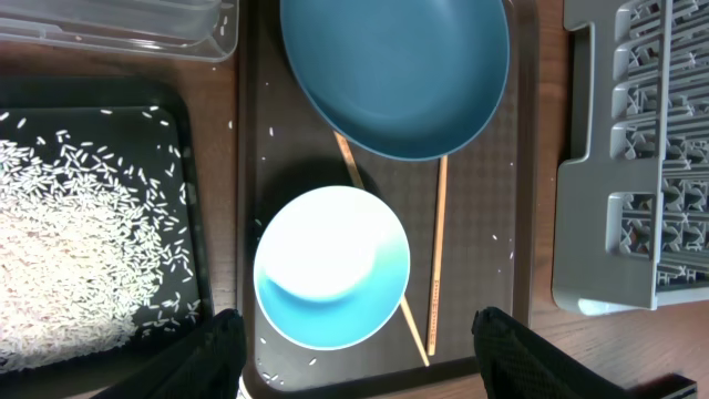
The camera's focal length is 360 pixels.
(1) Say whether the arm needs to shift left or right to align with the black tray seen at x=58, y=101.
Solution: Left, that's it.
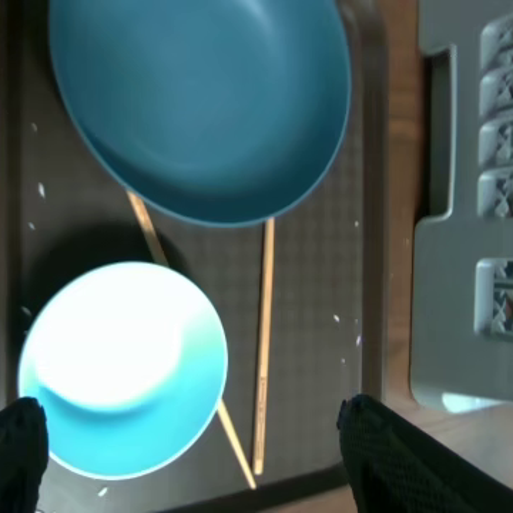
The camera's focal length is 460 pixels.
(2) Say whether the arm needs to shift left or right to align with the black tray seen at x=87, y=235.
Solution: Left, that's it.
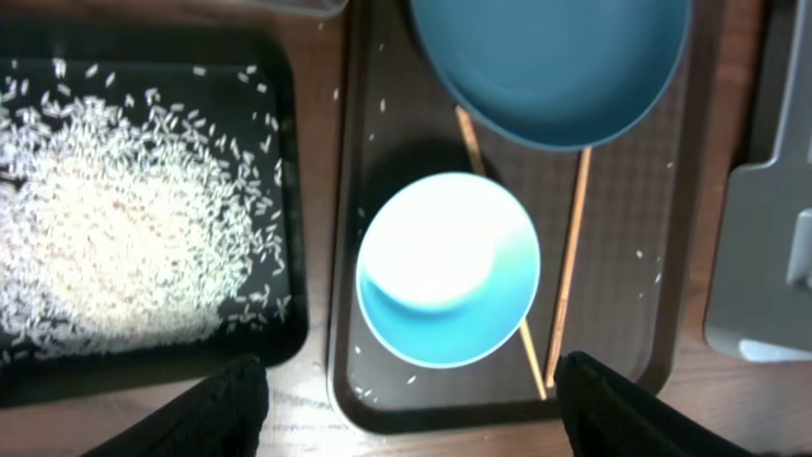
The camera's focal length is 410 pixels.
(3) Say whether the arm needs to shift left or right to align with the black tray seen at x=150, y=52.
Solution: Left, that's it.
